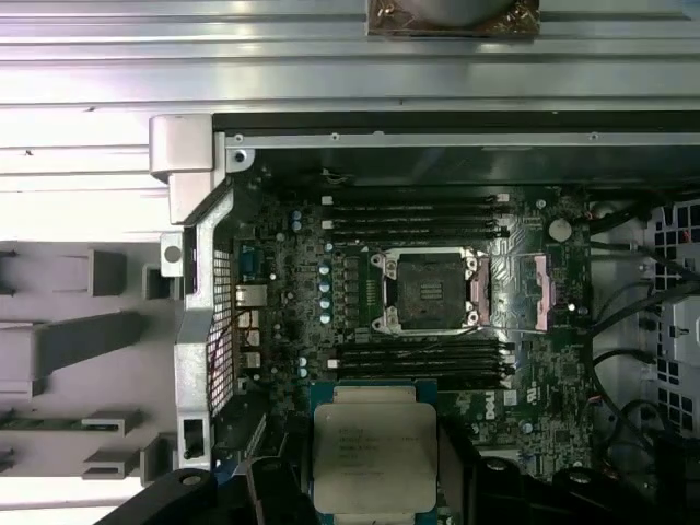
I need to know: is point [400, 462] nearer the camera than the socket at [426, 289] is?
Yes.
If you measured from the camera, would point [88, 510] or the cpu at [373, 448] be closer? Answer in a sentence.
It's the cpu at [373, 448].
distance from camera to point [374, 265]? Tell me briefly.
0.376 metres, roughly.
